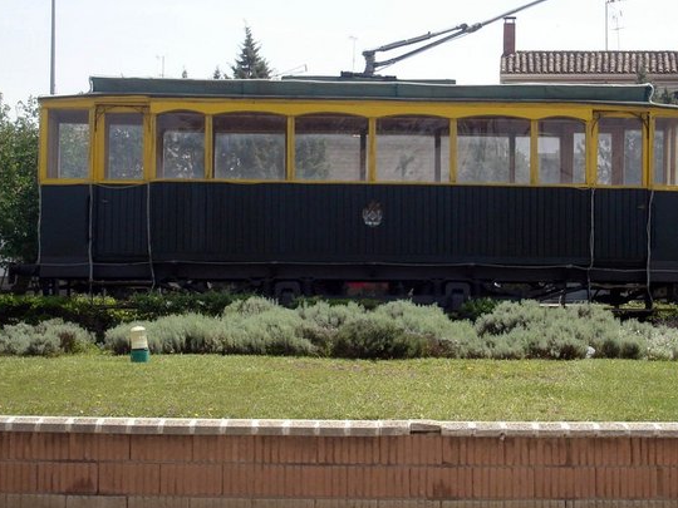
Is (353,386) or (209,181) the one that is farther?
(209,181)

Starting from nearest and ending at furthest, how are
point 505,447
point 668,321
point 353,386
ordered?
point 505,447
point 353,386
point 668,321

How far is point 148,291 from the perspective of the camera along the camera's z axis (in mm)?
17116

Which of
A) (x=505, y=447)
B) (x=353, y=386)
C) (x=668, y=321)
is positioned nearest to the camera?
(x=505, y=447)

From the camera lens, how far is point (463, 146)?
17.0 m

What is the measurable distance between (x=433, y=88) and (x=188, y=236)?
4.26 m

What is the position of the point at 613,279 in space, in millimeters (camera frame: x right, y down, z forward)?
(4167, 382, 17292)

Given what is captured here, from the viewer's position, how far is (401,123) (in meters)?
17.0

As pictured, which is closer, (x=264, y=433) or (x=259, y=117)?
(x=264, y=433)

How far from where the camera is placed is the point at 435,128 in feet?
55.7

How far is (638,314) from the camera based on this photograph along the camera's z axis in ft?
56.2

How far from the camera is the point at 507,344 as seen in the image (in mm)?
13215

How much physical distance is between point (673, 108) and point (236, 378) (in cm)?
913

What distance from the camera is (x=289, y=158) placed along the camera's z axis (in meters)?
17.0

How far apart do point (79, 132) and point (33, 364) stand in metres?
5.65

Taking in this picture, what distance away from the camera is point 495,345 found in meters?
13.3

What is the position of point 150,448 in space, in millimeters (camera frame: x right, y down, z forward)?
(-1400, 1441, 8568)

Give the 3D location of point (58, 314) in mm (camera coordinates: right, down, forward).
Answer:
(-3935, 842, 16167)

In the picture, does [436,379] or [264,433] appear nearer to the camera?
[264,433]

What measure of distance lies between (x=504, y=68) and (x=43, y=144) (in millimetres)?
32627

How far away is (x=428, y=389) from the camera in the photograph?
10511 millimetres

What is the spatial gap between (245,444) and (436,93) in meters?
9.39

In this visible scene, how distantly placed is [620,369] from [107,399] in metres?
5.33
